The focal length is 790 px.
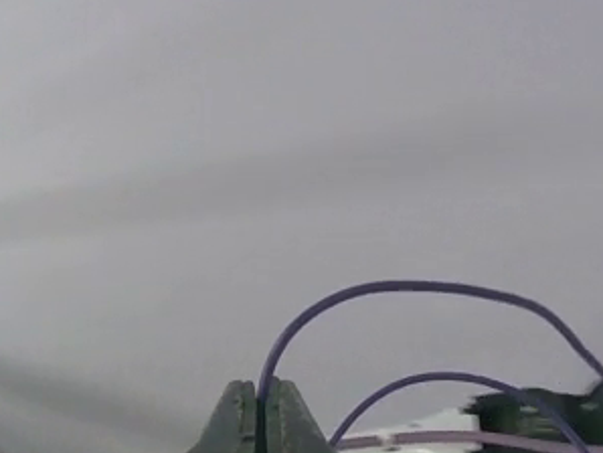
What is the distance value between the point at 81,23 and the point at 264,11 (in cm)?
17.4

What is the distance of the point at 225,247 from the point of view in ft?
2.80

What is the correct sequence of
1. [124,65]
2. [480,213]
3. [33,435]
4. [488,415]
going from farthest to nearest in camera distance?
[33,435] → [480,213] → [124,65] → [488,415]

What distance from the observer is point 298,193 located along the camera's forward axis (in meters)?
0.84

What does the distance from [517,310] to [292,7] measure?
41.7 centimetres

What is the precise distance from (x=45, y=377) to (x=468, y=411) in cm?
55.3

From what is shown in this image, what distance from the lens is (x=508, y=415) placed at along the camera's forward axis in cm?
52.3

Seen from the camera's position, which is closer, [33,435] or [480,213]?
[480,213]

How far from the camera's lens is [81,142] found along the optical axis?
31.71 inches

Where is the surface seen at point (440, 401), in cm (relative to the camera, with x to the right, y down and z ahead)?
(16.6, 21.1, 94.2)

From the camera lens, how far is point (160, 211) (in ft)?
2.74

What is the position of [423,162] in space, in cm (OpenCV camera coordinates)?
(12.6, -6.4, 83.4)

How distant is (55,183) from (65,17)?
0.547ft

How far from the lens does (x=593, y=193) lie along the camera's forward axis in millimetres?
856

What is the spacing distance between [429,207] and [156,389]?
0.38 m

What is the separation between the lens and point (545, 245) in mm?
875

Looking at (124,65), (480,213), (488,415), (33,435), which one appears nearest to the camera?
(488,415)

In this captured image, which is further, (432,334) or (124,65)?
(432,334)

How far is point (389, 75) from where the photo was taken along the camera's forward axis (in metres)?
0.80

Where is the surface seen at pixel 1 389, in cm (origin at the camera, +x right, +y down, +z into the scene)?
(-35.4, 19.2, 90.2)

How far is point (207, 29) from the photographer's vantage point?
2.536 ft

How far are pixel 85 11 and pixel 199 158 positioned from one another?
6.98 inches
